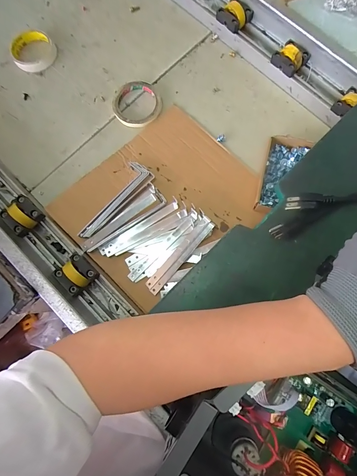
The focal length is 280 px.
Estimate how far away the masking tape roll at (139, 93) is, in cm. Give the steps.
Edges: (111, 104), (162, 104)
Actual size ≈ 10.1 cm
Apparent size = 162 - 111 = 51 px
Distance from the camera = focal length · actual size / apparent size = 280 · 10.1 / 51 = 55.5 cm
